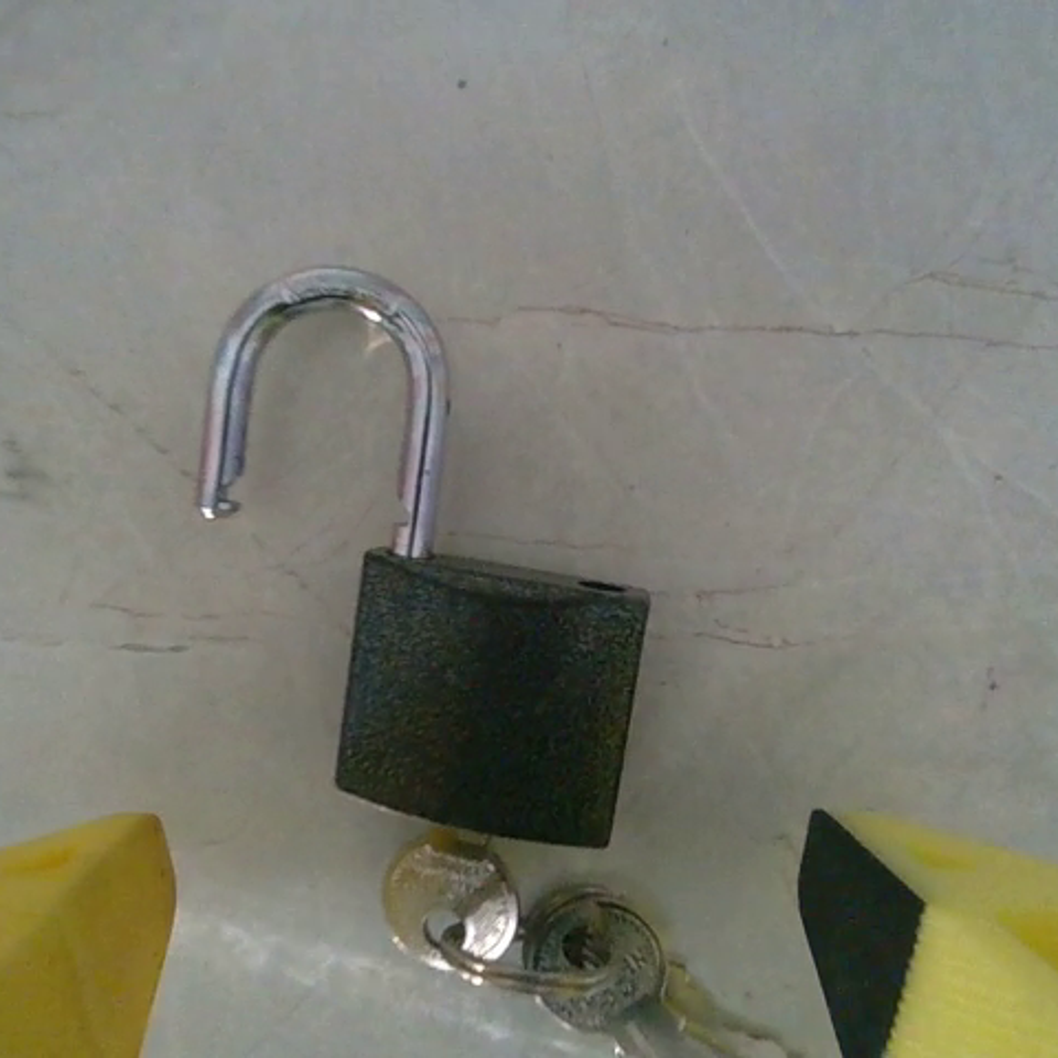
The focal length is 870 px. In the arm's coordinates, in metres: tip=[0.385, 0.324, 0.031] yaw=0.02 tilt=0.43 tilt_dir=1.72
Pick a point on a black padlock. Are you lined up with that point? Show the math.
Black padlock: at (488, 695)
Going straight down, the gripper lands at: (487, 847)
Gap right in the picture ≈ 0.000 m
Gap up in the picture ≈ 0.017 m
Picture right, in the arm's axes = (cos(yaw), sin(yaw)) = (cos(0.02), sin(0.02)) = (1.000, 0.020)
Picture up, in the arm's axes = (-sin(yaw), cos(yaw)) = (-0.020, 1.000)
Move = gap right × picture right + gap up × picture up = 0.000 × (1.000, 0.020) + 0.017 × (-0.020, 1.000) = (0.000, 0.017) m
New position = tip + move = (0.385, 0.324) + (0.000, 0.017) = (0.385, 0.341) m
Length of the move = √(0.000² + 0.017²) = 0.017 m
Lined up (within 0.02 m)? 0.017 < 0.02, so yes
